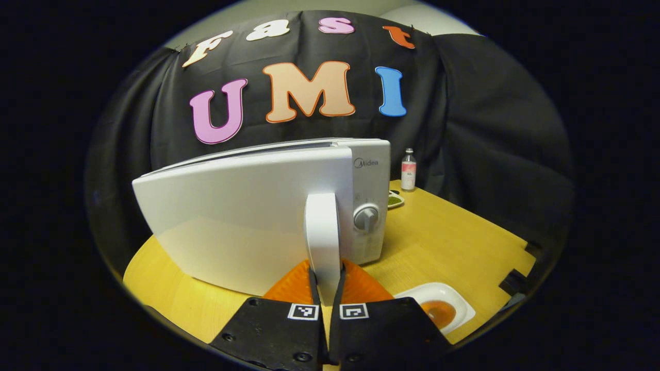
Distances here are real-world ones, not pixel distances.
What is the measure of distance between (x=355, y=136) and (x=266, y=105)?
1.240ft

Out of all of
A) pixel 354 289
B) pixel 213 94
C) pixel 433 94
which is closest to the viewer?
pixel 354 289

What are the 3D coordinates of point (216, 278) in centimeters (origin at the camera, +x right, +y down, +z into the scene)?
(-16.9, 15.2, 16.6)

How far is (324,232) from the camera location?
9.8 centimetres

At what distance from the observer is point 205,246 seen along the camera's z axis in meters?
0.14

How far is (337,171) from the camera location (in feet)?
0.38

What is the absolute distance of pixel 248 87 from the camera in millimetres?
463

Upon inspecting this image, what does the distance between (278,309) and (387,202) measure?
0.643 feet

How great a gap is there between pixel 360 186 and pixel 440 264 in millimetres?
253

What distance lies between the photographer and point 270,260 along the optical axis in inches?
5.62

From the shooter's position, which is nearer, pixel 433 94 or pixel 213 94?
pixel 213 94

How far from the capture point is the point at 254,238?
0.13m

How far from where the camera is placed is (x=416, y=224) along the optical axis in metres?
0.39

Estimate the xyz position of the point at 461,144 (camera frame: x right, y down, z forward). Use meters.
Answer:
(0.696, -0.270, 0.632)

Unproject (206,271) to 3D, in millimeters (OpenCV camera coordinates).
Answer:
(-180, 137, 159)

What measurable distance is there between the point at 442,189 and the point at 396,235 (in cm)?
69.1

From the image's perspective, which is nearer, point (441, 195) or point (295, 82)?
point (295, 82)

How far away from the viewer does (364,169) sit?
0.19 m

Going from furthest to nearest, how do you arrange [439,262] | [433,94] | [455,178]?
[455,178] > [433,94] > [439,262]

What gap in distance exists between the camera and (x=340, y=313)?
2.30 inches

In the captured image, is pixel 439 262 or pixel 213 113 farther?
pixel 213 113

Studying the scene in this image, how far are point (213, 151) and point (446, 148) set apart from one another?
1.16 m

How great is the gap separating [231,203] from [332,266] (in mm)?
96
